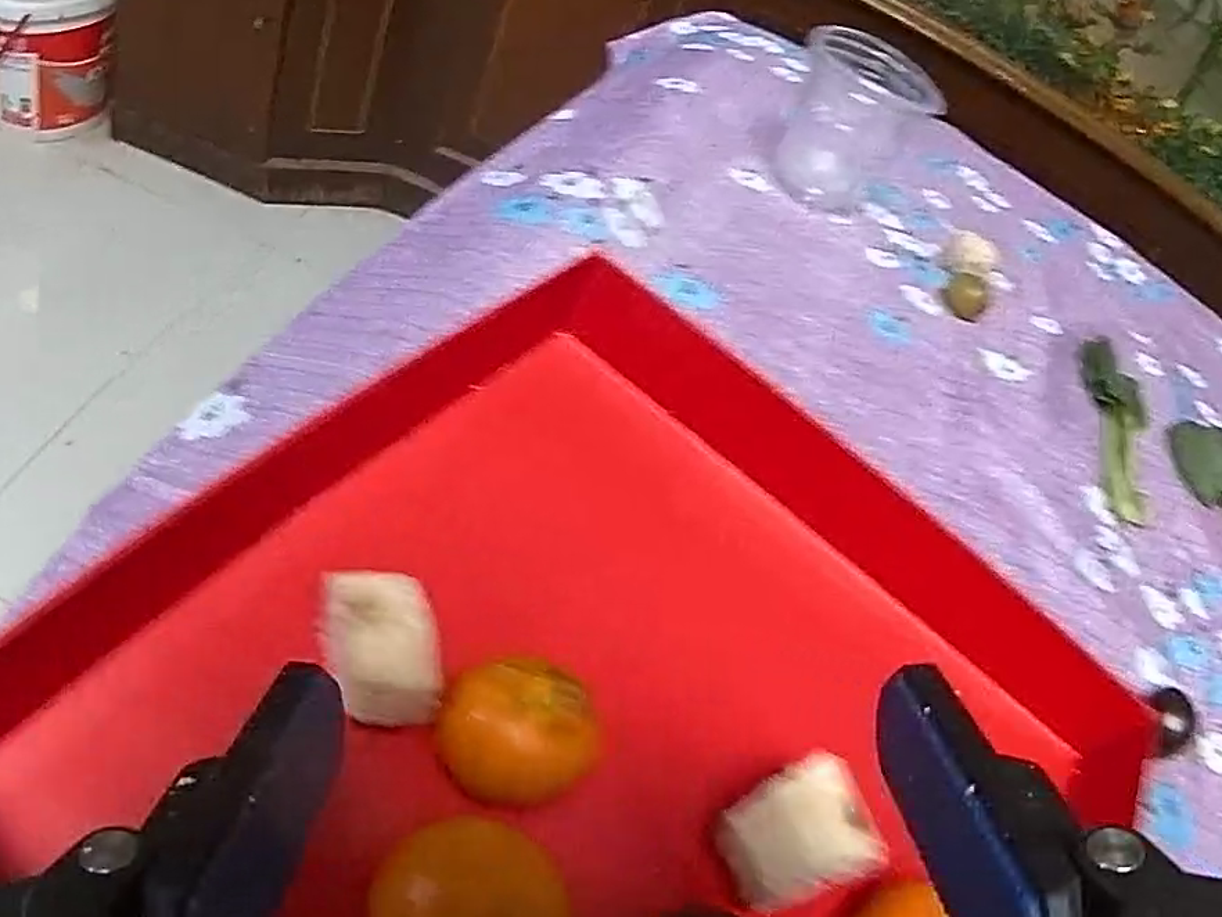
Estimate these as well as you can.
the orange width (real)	0.033 m
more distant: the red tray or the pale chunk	the red tray
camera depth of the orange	0.158 m
